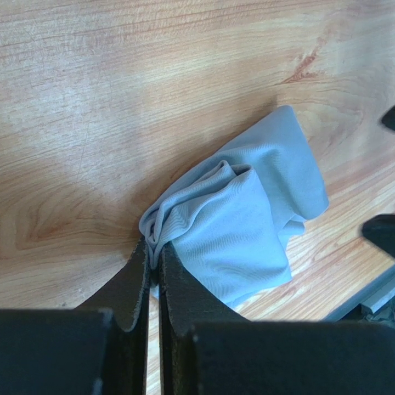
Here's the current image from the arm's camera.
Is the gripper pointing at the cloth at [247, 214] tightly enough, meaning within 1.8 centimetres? no
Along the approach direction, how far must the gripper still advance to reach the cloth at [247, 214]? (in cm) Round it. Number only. 1
